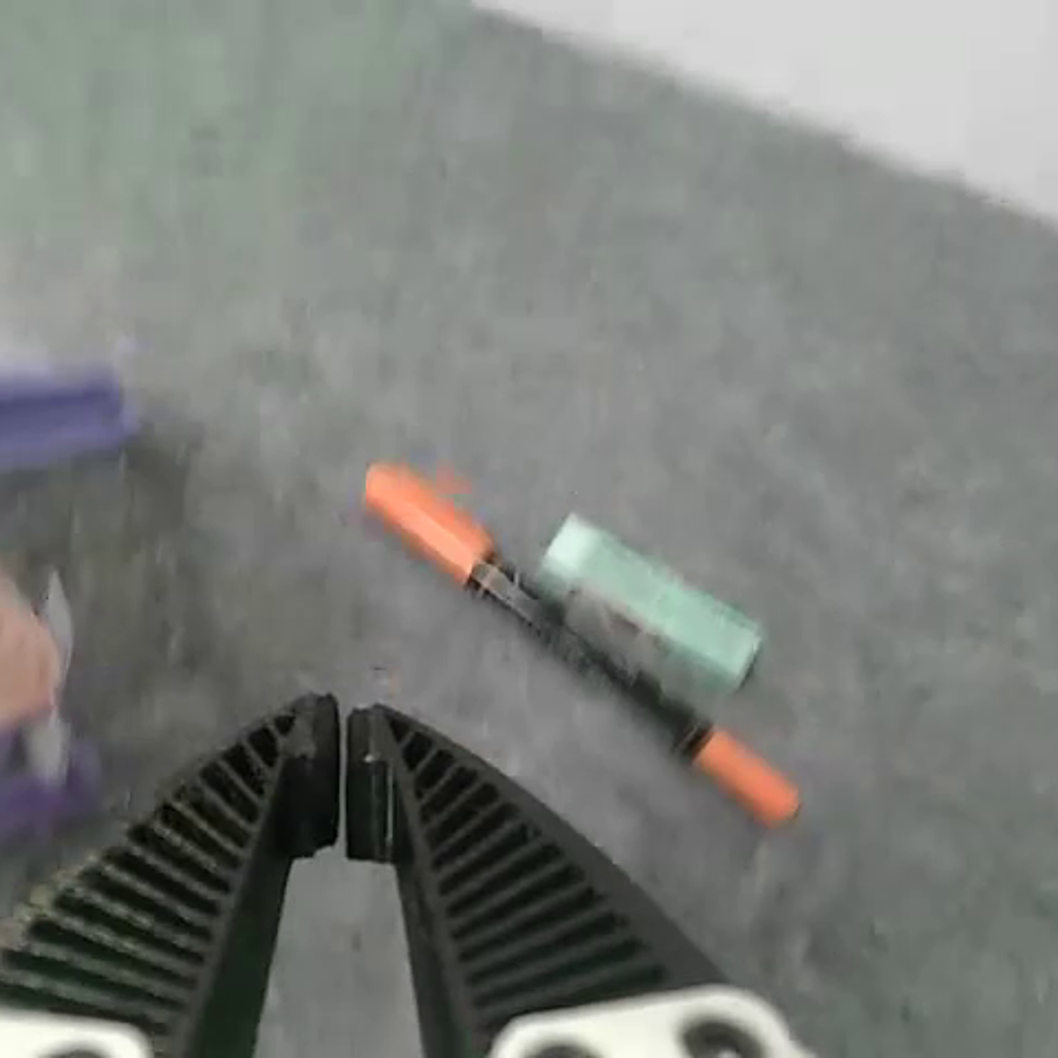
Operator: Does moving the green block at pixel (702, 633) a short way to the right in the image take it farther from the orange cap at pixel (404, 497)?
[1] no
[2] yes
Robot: [2]
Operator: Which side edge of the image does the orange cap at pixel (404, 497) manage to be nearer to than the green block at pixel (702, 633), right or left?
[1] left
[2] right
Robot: [1]
